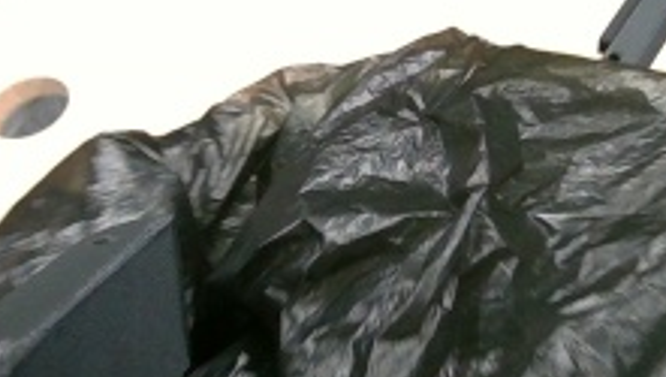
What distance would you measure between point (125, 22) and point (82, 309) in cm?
41.5

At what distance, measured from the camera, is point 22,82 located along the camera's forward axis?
435 millimetres

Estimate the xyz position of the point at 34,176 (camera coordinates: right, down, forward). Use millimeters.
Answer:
(-165, -7, 395)

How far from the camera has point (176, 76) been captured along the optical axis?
1.386 ft

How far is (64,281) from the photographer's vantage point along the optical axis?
7.6cm

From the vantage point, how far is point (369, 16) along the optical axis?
0.432 m

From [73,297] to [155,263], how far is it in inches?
0.67

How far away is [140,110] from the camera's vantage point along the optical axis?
1.347 ft

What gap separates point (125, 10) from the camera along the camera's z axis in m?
0.460

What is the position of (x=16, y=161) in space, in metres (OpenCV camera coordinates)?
(-0.178, -0.015, 0.402)

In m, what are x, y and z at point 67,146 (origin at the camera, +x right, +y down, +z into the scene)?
(-0.151, -0.024, 0.404)

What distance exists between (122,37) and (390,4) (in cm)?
17.5

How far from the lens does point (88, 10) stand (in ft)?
1.523

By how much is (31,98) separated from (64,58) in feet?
0.110

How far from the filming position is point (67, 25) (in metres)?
0.458

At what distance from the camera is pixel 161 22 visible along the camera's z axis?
17.74 inches
